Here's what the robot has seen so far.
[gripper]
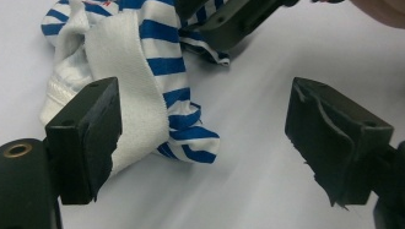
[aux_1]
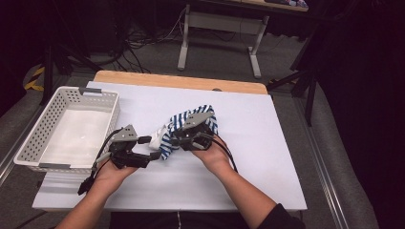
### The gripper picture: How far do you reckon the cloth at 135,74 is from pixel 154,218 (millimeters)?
88 mm

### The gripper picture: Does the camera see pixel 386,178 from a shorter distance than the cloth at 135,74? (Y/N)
Y

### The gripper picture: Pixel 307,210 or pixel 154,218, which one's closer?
pixel 154,218

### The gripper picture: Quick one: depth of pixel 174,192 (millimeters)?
174 mm

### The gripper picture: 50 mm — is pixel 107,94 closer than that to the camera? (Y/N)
N

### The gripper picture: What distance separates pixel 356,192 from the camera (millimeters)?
78 mm

